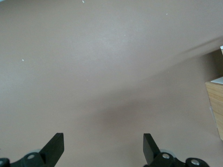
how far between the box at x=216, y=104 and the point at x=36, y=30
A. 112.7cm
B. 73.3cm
B. 73.3cm
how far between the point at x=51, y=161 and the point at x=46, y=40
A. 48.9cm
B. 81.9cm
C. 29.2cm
A. 48.9cm
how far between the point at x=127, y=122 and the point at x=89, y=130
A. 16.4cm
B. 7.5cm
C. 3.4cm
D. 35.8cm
A. 16.4cm
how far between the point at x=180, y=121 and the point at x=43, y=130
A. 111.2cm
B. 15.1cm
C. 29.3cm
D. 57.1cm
D. 57.1cm
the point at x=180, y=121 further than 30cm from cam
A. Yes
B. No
A. Yes
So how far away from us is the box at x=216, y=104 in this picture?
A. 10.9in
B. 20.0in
B. 20.0in
